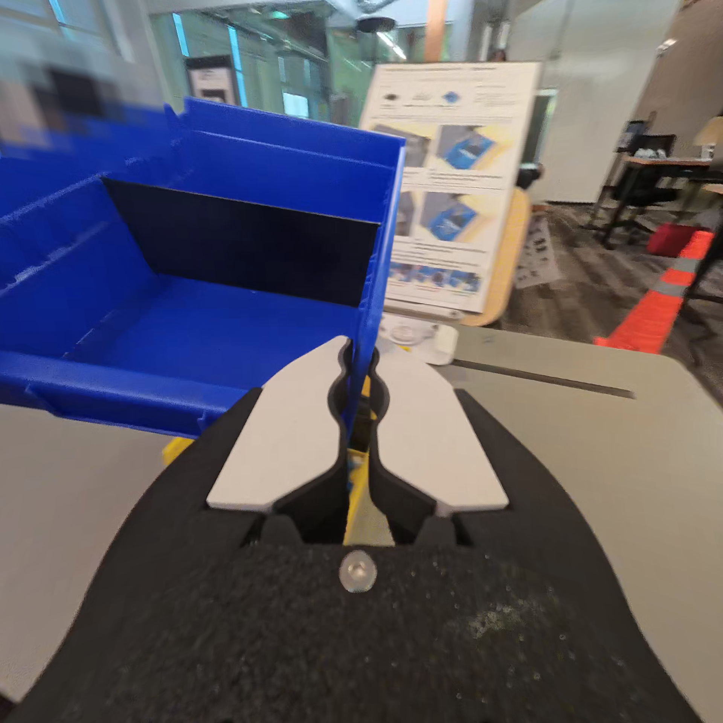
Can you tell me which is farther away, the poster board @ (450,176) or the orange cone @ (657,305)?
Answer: the orange cone
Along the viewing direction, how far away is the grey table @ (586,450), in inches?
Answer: Around 17.9 inches.
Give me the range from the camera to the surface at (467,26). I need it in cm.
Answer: Roughly 434.6 centimetres.
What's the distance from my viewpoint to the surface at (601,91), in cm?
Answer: Maybe 462.2 centimetres.
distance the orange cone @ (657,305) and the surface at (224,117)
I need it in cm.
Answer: The distance is about 205.4 centimetres.
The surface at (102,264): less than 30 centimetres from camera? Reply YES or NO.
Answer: YES
